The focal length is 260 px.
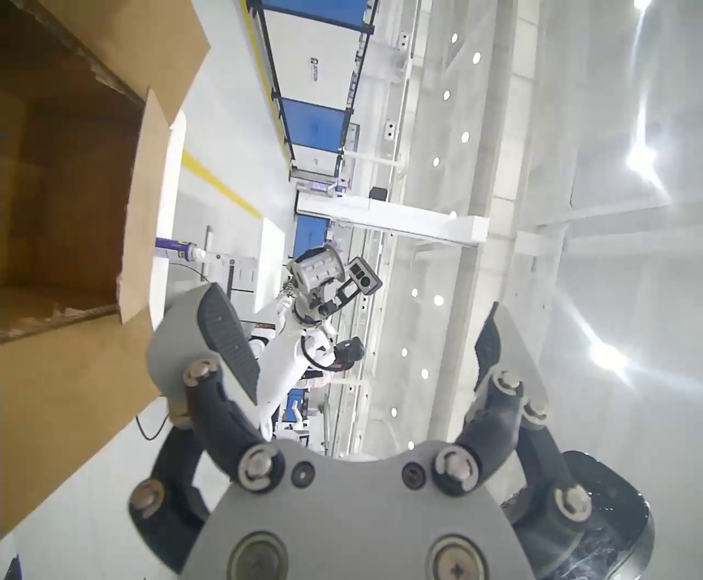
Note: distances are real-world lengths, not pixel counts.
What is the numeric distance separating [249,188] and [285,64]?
1.421 m

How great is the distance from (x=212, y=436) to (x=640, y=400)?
5.403 m

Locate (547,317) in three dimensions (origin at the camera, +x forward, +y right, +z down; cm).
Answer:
(470.4, 343.8, 51.4)

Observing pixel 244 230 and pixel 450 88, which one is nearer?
pixel 244 230

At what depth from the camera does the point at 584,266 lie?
411.7 centimetres

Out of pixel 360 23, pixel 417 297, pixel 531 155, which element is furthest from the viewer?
pixel 417 297

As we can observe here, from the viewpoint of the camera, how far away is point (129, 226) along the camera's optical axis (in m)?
0.269

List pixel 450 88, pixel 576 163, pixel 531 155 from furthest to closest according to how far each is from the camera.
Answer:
1. pixel 450 88
2. pixel 531 155
3. pixel 576 163

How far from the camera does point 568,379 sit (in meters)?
4.329

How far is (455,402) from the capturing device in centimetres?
622.2

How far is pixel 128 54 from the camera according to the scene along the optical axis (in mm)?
216

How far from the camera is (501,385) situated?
0.261 ft

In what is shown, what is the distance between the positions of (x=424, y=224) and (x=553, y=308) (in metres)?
3.051

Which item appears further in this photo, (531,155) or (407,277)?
(407,277)

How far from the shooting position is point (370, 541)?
0.048 meters

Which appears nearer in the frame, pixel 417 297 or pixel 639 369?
pixel 639 369

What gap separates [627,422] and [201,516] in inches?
219.02

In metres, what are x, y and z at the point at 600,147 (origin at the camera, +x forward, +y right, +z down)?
(3.606, 3.558, -2.109)

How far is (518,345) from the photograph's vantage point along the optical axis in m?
0.098

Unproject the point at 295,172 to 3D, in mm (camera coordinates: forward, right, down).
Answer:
(5624, -1369, -2535)

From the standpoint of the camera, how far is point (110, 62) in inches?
8.05

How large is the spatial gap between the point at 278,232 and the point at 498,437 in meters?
2.174

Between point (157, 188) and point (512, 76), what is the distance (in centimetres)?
630.1
